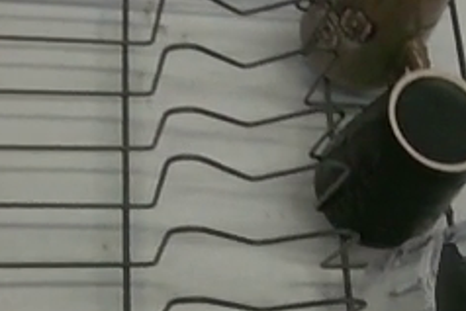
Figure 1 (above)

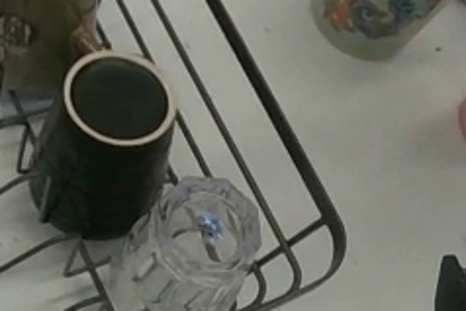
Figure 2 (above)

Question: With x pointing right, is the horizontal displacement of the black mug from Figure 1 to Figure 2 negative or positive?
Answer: negative

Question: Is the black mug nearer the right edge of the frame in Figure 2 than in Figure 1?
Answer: no

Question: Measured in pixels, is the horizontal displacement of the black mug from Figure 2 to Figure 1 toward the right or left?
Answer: right

